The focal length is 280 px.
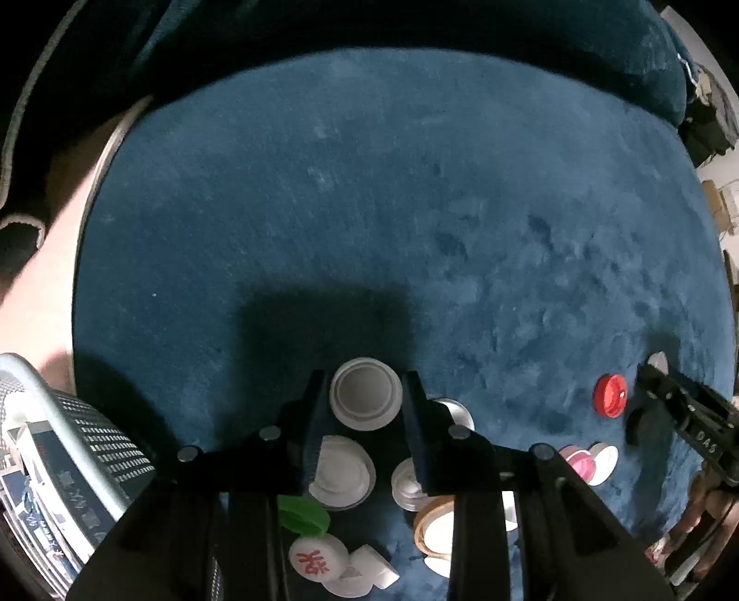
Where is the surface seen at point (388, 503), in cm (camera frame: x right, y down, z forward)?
(1.1, 10.8, 12.9)

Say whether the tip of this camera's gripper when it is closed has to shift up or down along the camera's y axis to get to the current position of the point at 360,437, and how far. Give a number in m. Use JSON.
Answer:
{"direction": "down", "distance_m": 0.032}

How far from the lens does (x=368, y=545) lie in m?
0.12

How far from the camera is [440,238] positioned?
15.9 centimetres

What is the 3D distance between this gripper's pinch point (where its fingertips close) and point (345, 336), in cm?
2.8

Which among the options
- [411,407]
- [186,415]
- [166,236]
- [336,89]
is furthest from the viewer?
[336,89]

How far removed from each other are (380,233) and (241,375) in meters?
0.11

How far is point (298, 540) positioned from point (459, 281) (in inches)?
6.80

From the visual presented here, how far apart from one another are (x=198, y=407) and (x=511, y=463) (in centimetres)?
14.9

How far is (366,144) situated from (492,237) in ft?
0.34

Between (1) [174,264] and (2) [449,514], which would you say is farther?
(1) [174,264]

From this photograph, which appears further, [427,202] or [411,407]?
[427,202]

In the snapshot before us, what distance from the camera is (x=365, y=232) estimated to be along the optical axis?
15.6 centimetres

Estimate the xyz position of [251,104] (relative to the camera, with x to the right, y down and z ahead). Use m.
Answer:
(-0.097, -0.168, 0.177)

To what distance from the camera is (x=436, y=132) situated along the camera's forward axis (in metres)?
0.18

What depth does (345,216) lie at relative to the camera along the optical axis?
158mm

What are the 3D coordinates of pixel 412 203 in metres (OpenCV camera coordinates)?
(0.026, -0.062, 0.162)

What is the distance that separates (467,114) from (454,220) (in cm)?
11.2

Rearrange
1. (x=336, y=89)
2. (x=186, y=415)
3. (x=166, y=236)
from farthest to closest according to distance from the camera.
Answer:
(x=336, y=89), (x=166, y=236), (x=186, y=415)

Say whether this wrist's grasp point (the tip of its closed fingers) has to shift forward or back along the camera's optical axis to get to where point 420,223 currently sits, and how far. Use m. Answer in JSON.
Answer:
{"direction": "forward", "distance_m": 0.030}

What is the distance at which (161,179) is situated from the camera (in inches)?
6.26

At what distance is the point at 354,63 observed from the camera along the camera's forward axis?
0.638 ft

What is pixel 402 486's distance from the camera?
0.405 ft

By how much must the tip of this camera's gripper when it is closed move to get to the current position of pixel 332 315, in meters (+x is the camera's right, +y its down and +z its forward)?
(-0.018, -0.030, 0.017)

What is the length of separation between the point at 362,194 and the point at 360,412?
12.2 cm

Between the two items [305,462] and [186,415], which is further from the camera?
[186,415]

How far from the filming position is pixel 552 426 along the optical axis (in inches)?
5.72
